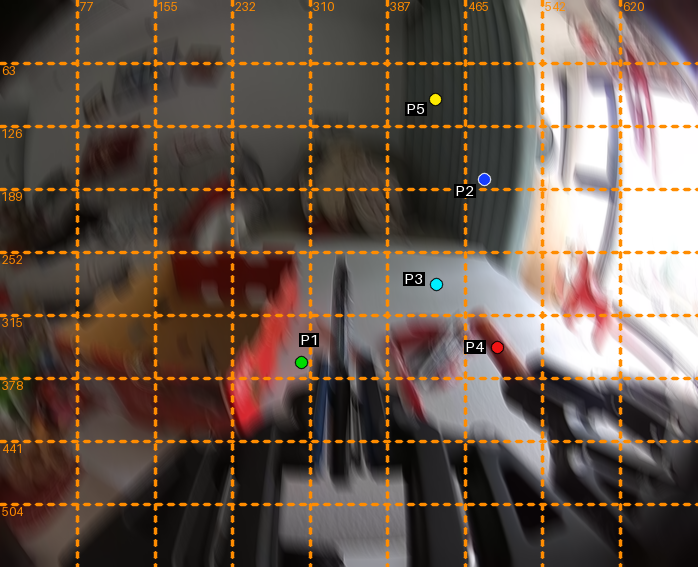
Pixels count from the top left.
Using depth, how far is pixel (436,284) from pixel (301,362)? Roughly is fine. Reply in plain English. roughly 0.36 m
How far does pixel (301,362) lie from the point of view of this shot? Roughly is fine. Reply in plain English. Roughly 0.31 m from the viewpoint.
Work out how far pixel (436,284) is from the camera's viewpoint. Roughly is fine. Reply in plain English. Maybe 0.55 m.
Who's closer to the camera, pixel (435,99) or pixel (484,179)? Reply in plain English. Pixel (484,179) sits closer.
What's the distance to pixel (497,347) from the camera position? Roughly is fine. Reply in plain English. Maybe 0.13 m.
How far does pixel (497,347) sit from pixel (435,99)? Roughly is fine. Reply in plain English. Somewhere around 1.70 m.
